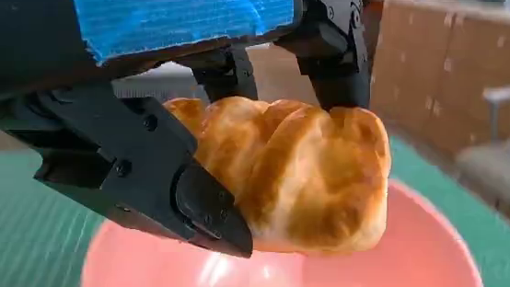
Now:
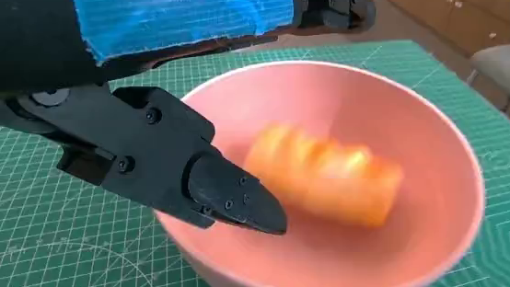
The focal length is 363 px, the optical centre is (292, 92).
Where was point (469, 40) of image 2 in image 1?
[450, 144]
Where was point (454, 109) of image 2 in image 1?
[445, 208]
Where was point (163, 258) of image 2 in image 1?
out of view
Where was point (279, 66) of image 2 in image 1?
hidden
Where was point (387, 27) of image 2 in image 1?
hidden
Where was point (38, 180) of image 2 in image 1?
out of view
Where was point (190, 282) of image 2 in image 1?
out of view
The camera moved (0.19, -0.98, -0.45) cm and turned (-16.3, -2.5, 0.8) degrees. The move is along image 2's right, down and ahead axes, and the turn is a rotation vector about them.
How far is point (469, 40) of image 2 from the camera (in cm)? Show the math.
Match in image 1: (450, 144)
Lens distortion: small
With the camera's turn undone = (450, 144) rotated by (16.3, 2.5, -0.8) degrees = (469, 38)
Parallax in y = 38 - 40 = -2 px, too small to triangulate
Depth: about 175.2 cm
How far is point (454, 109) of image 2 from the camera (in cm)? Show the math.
Match in image 1: (445, 208)
Lens distortion: small
With the camera's turn undone = (445, 208) rotated by (16.3, 2.5, -0.8) degrees = (457, 100)
Parallax in y = 100 - 109 = -9 px, too small to triangulate
Depth: about 42.2 cm
